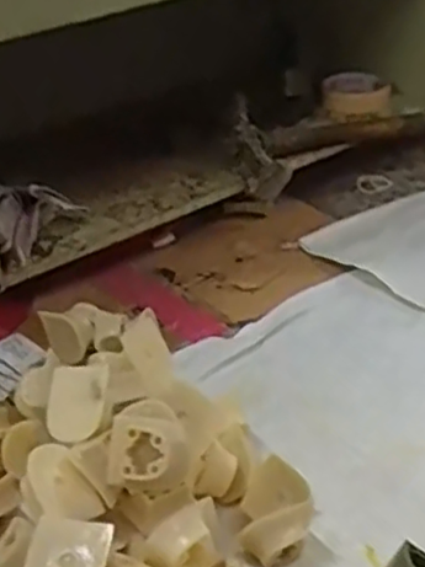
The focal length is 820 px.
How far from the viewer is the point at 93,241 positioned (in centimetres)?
77.7

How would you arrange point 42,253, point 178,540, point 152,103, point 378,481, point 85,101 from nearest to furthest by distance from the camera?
point 178,540 < point 378,481 < point 42,253 < point 85,101 < point 152,103

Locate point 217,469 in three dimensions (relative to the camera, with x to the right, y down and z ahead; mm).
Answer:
(3, 119, 518)

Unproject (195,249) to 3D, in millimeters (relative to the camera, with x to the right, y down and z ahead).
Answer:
(-18, -34, 842)

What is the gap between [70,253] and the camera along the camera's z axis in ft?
2.500

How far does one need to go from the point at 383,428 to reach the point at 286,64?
0.520 metres

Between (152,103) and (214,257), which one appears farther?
(152,103)

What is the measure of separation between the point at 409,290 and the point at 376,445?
0.227 m

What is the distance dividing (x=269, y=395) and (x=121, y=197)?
314 millimetres

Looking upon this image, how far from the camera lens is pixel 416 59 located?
1022 mm

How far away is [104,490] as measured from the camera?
0.470 meters

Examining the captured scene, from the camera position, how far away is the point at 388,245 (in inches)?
33.23

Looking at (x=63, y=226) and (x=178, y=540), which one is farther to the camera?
(x=63, y=226)

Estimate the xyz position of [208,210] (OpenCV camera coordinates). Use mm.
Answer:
(-5, -77, 896)

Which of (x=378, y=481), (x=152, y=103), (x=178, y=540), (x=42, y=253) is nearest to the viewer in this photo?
(x=178, y=540)

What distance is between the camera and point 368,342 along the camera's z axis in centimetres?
68.8

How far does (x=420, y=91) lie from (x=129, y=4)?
460 millimetres

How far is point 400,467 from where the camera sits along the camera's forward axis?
563 mm

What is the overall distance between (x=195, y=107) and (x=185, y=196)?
325 millimetres

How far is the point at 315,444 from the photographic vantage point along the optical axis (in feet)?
1.922

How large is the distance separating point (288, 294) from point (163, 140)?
0.433 m

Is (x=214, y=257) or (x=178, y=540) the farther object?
(x=214, y=257)

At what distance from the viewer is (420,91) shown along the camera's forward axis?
1035mm
